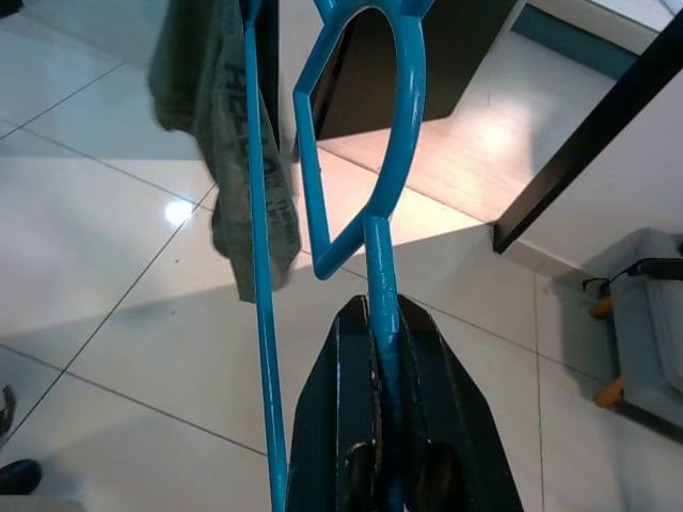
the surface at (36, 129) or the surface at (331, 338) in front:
surface at (331, 338)
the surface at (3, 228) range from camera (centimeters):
97.7
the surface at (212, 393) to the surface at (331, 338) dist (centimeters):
90.3
